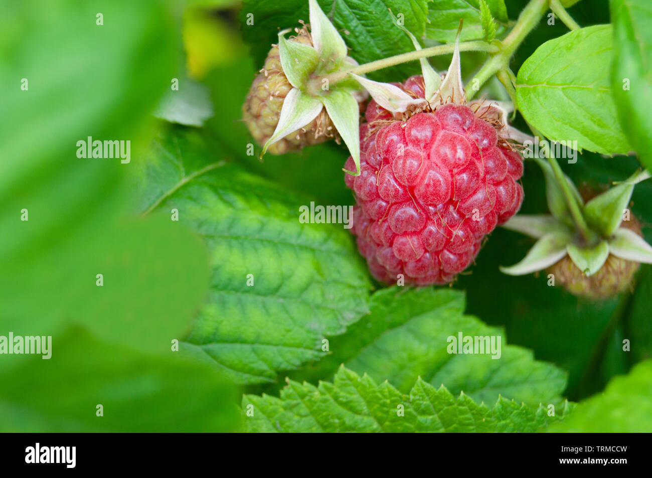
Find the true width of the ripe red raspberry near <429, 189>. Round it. 2 centimetres
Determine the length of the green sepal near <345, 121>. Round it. 1 centimetre
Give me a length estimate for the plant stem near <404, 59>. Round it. 2 centimetres
